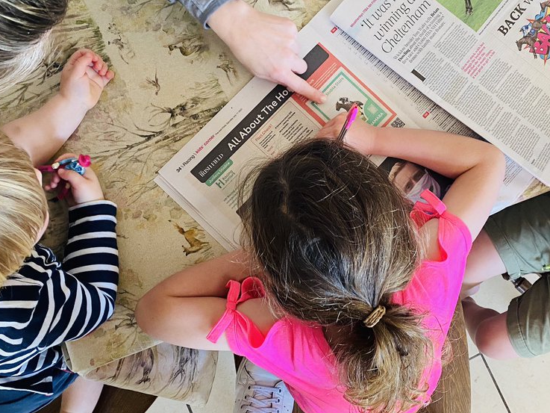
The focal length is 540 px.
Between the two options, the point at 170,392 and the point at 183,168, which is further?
the point at 170,392

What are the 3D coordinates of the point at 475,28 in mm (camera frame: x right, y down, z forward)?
(279, -248, 721)

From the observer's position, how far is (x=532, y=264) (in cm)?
96

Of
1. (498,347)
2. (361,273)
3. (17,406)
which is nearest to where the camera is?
(361,273)

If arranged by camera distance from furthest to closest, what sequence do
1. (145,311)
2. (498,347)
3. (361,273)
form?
(498,347) → (145,311) → (361,273)

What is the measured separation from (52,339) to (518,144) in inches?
25.2

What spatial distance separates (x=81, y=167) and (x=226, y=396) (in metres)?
0.82

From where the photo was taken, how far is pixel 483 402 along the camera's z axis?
4.30ft

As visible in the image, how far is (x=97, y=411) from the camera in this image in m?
0.92

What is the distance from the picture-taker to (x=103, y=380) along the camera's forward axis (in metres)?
0.82

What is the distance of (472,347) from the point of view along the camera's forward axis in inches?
52.1

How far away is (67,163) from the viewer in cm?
67

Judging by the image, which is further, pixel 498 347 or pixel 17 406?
pixel 498 347

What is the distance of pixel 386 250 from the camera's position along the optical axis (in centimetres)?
56

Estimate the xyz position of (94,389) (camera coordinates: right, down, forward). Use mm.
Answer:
(-288, 293, 911)

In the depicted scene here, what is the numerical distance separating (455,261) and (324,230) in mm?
230

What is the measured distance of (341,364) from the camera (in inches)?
23.8

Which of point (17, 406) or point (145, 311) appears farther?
point (17, 406)

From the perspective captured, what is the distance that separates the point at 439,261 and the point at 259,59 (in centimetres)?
34

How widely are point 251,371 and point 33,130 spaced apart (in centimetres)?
56

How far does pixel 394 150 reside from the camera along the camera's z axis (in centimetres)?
69

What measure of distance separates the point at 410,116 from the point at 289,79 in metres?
0.17

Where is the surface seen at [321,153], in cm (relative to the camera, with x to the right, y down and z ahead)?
(5, -6, 59)
